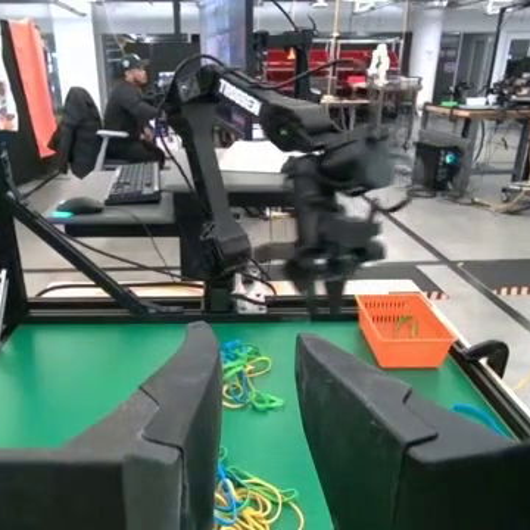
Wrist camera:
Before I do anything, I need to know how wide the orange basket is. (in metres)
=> 0.127
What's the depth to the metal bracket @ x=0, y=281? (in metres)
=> 0.784
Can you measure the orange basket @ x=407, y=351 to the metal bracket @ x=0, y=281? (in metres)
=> 0.643
